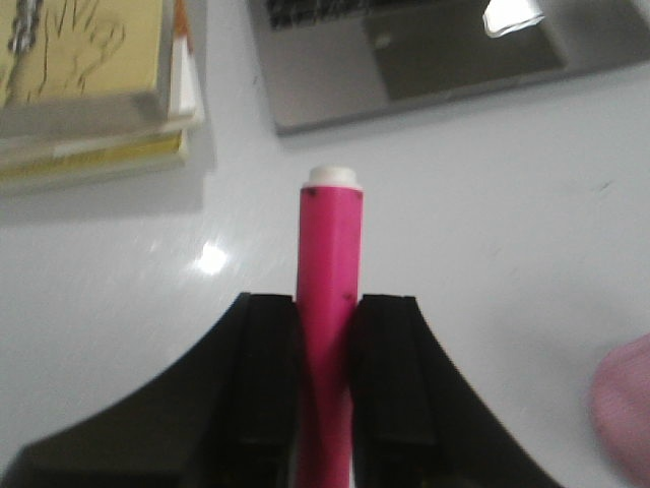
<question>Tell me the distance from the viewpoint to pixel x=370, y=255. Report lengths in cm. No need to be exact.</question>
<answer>Looks like 32 cm.</answer>
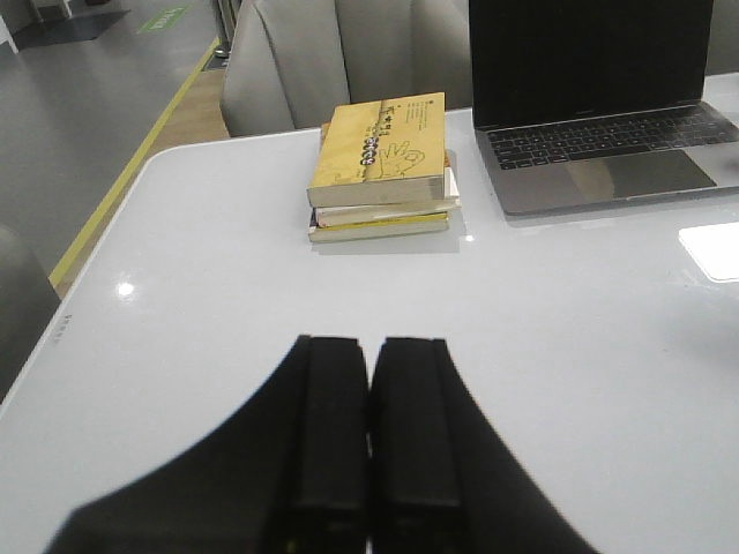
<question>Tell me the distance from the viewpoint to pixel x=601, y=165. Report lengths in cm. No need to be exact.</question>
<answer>Looks like 66 cm.</answer>
